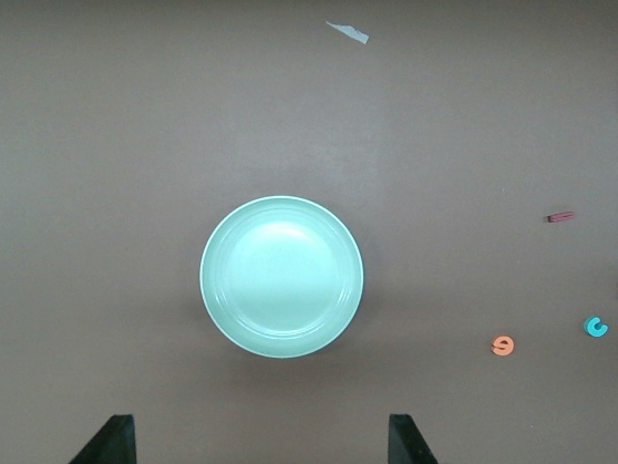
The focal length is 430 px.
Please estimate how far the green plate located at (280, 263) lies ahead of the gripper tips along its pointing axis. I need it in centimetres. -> 37.3
